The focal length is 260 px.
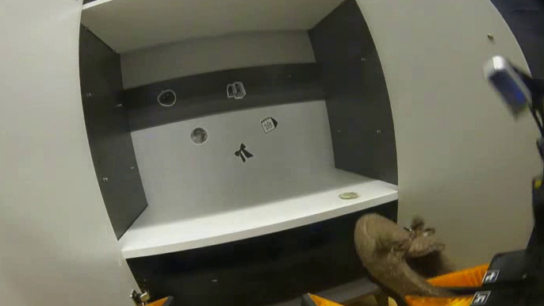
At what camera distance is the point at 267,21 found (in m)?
0.534

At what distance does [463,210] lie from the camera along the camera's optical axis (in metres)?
0.247

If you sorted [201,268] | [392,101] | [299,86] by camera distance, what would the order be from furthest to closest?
[299,86]
[201,268]
[392,101]

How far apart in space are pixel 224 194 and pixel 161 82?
1.119ft

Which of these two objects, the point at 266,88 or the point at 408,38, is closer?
the point at 408,38

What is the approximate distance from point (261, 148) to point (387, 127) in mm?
302

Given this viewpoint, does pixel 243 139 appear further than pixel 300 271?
Yes

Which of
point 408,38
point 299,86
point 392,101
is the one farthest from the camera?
point 299,86

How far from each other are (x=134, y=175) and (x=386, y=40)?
54.9cm

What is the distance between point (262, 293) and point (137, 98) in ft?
1.783

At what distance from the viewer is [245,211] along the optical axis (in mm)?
374

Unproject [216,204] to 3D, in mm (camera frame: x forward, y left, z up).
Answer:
(563, 127, -133)

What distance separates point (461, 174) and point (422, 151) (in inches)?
2.90

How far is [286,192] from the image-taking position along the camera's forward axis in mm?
607

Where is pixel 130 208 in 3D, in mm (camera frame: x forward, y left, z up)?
(397, 256, -109)

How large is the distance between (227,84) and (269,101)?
0.364 ft

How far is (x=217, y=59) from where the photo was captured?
1.887 ft

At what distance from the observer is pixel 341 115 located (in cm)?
54.9

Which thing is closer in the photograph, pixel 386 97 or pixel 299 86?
pixel 386 97

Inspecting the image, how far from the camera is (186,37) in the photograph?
542 mm

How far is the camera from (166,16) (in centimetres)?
39.7

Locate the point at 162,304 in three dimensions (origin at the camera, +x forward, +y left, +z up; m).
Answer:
(0.111, 0.062, -0.098)

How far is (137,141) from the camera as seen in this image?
52.2 centimetres
